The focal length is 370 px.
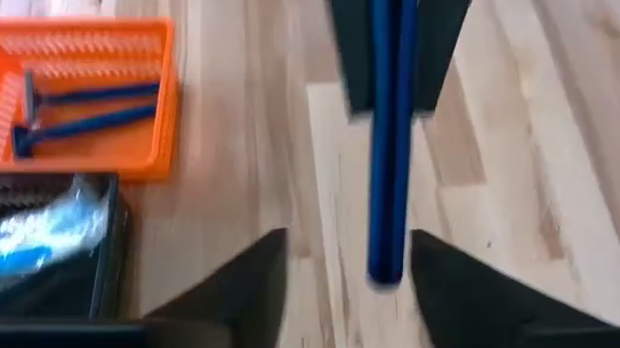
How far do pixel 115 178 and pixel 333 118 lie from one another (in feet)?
0.557

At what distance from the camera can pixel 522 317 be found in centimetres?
5.9

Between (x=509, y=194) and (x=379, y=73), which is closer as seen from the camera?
(x=379, y=73)

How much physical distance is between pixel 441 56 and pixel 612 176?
302 millimetres

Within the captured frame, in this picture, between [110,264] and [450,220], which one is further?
[450,220]

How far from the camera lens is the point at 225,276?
0.246 feet

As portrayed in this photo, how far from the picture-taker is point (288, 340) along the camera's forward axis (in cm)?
24.4

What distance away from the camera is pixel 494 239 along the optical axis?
27.0cm

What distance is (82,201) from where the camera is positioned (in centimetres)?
22.3

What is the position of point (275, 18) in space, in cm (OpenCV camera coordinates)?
(-3.2, -14.7, 35.6)

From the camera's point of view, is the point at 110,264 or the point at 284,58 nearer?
the point at 110,264

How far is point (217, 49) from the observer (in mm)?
340

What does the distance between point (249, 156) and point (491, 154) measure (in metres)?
0.196

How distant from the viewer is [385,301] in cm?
25.3

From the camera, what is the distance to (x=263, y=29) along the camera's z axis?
1.150ft

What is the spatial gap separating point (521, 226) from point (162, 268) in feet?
0.875

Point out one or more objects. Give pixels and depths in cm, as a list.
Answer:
- black tray (111, 253): 22.7 cm
- orange tray (162, 94): 25.0 cm
- razor (391, 151): 8.8 cm

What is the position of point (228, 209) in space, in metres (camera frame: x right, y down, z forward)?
(-0.061, 0.027, 0.280)
